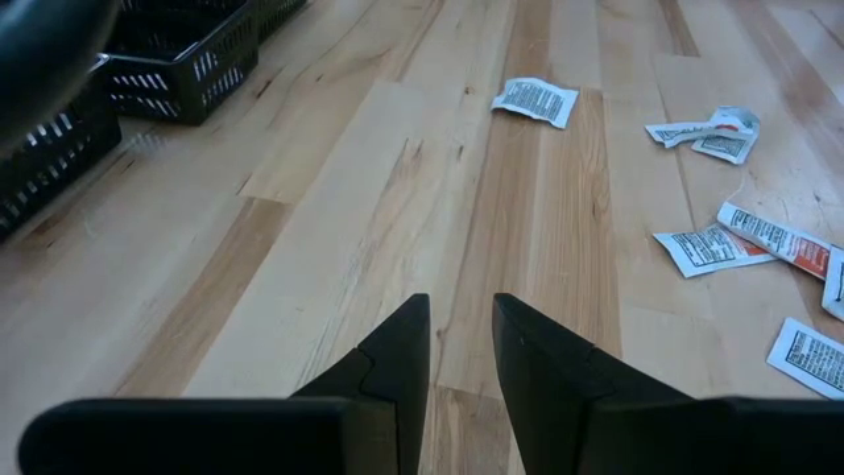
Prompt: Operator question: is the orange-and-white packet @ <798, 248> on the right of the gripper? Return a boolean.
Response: True

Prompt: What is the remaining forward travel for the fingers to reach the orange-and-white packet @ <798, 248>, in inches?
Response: 4.5 in.

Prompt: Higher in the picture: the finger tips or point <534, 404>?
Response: The finger tips.

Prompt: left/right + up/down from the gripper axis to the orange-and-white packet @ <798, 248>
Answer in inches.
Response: Right 7.4 in, then down 1.0 in.

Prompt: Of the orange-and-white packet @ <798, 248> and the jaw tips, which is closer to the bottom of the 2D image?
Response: The jaw tips.

